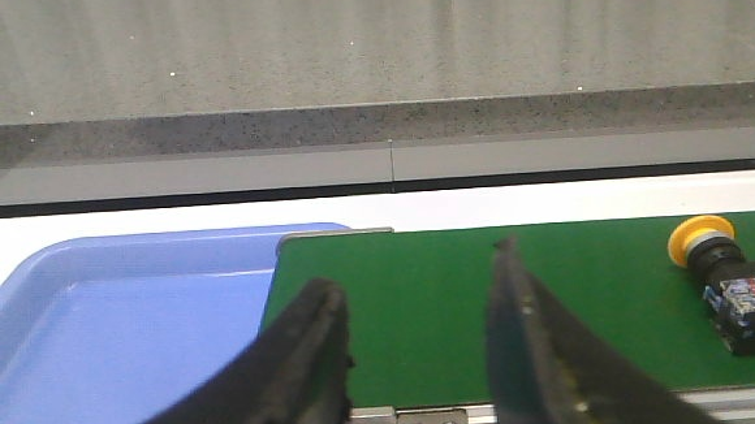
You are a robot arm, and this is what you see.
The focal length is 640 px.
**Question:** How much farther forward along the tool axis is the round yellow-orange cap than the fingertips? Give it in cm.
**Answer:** Looks like 25.8 cm.

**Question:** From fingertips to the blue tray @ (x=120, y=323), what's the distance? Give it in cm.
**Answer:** 41.3 cm away.

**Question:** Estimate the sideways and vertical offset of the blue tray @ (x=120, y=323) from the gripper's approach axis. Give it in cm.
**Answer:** Aligning the claw with the blue tray @ (x=120, y=323) in the gripper's frame takes 20.8 cm left and 19.3 cm down.

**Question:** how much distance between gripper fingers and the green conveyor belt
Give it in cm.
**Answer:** The fingertips are 27.1 cm from the green conveyor belt.

